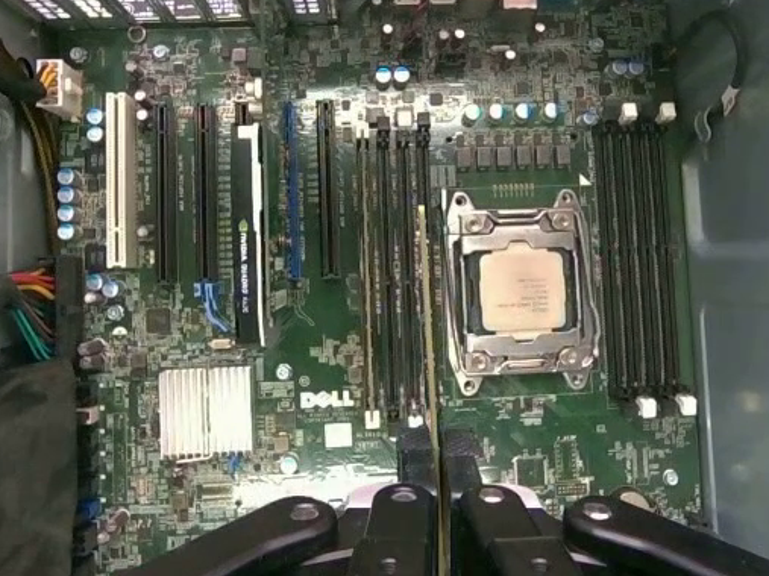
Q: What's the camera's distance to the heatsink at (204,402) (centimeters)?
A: ~28.9 cm
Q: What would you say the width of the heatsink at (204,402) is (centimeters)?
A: ~4.3 cm
